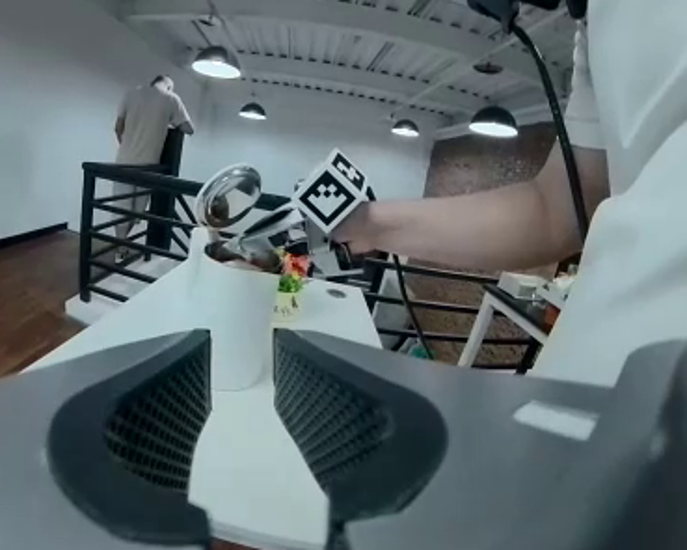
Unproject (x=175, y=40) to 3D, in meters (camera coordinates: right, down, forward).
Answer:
(-2.440, -3.650, 2.824)

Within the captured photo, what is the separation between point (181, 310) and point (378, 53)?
4.317 meters

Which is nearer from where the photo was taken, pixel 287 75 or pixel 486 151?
pixel 287 75

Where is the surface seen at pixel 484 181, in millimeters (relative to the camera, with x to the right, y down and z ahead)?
(2435, -1407, 4620)

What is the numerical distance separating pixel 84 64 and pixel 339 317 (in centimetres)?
336.3

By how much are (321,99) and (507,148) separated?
3256mm

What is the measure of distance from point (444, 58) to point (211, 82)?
4044 millimetres

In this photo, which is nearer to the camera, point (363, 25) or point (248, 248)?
point (248, 248)

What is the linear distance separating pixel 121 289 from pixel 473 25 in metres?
4.101

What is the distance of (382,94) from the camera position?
168.50 inches

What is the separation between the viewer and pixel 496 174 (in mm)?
4376

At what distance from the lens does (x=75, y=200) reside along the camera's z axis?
2103mm

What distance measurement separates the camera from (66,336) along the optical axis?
1125mm

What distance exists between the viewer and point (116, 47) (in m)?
1.763

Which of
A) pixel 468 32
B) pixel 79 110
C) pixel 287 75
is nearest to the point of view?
pixel 79 110

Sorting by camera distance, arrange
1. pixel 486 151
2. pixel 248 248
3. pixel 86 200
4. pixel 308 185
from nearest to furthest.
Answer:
pixel 308 185 → pixel 248 248 → pixel 86 200 → pixel 486 151

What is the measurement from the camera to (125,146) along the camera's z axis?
161.7cm

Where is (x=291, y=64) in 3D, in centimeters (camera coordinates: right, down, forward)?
(-65.0, -337.5, 369.0)

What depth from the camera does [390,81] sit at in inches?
160.12

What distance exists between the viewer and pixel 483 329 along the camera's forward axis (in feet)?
5.002

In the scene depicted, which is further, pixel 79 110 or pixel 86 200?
pixel 79 110

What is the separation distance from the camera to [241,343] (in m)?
0.412

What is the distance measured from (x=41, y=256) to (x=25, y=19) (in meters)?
2.135
